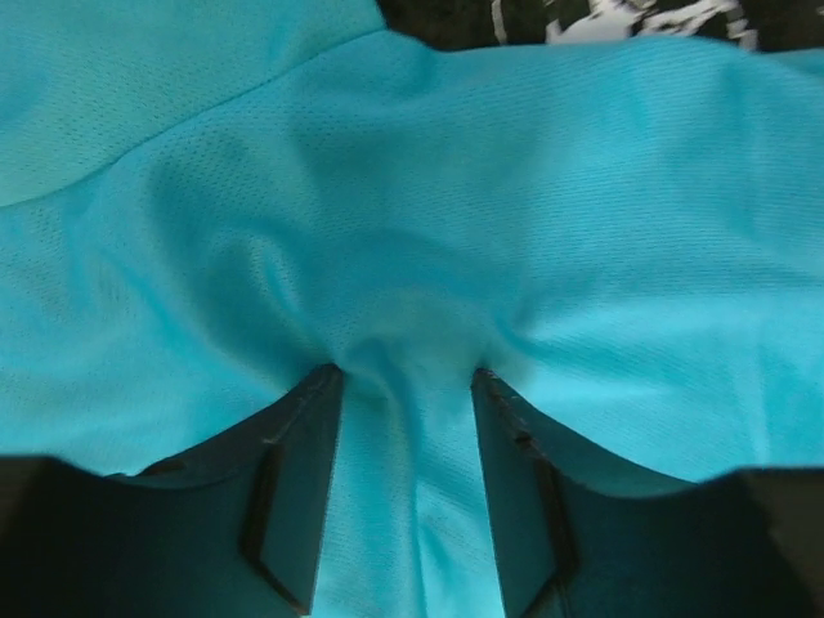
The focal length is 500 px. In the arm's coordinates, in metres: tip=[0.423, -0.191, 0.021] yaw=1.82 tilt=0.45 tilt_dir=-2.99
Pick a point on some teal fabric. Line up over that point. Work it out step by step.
Teal fabric: at (255, 192)
Where the gripper would land: (407, 378)
Gap right in the image ≈ -0.036 m
Gap up in the image ≈ 0.056 m
Image right, in the arm's axes = (cos(yaw), sin(yaw)) = (cos(1.82), sin(1.82)) = (-0.247, 0.969)
Image up, in the arm's axes = (-sin(yaw), cos(yaw)) = (-0.969, -0.247)
Move = gap right × image right + gap up × image up = -0.036 × (-0.247, 0.969) + 0.056 × (-0.969, -0.247) = (-0.045, -0.049) m
Goal = tip + move = (0.423, -0.191) + (-0.045, -0.049) = (0.378, -0.240) m
Length of the move = √((-0.045)² + (-0.049)²) = 0.067 m
Lined up before the move (within 0.02 m)? 0.067 ≥ 0.02, so no
